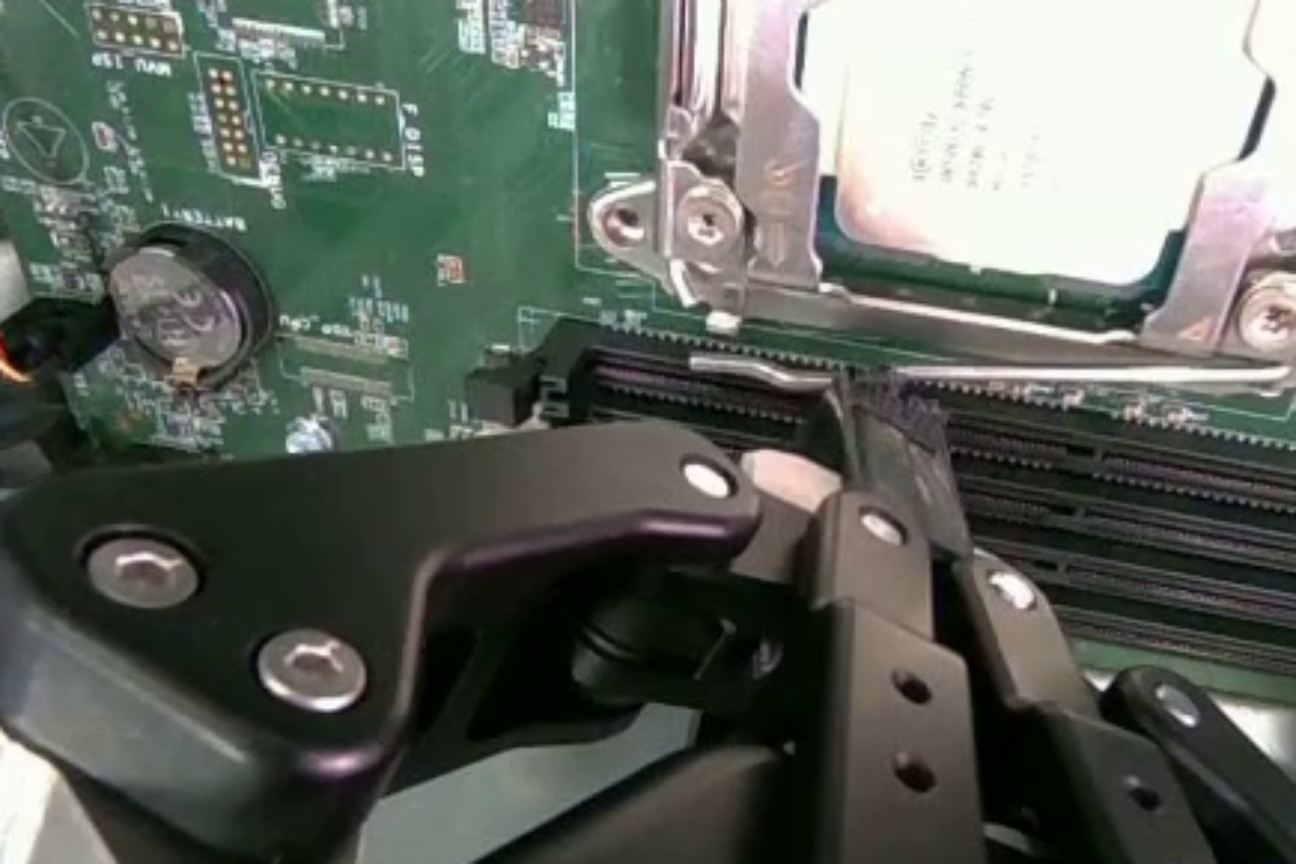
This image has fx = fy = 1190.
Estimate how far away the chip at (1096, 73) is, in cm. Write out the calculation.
True span ≈ 4.4 cm
Edge pixels: (847, 43), (1258, 94)
Span in pixels = √((1258 − 847)² + (94 − 43)²) = 414 px
Distance = focal length × true span ÷ span in pixels = 1190 × 4.4 ÷ 414 = 12.6 cm
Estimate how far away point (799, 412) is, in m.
0.164
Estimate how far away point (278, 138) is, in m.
0.157
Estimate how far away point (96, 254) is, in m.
0.175
